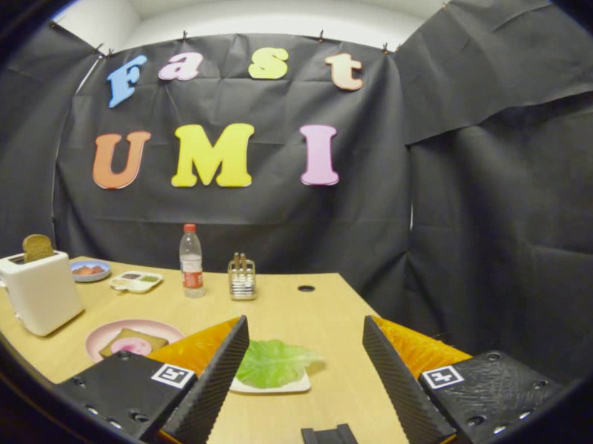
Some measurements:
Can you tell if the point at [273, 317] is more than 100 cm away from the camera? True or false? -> false
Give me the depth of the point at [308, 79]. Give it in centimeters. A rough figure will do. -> Somewhere near 98 cm.
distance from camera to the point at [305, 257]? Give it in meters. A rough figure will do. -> It's about 1.06 m away.
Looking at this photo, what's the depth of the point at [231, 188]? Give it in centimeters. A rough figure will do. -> Estimated at 98 cm.
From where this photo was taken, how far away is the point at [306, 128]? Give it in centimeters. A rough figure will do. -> Around 100 cm.
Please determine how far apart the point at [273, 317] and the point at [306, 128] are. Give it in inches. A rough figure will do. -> 35 in
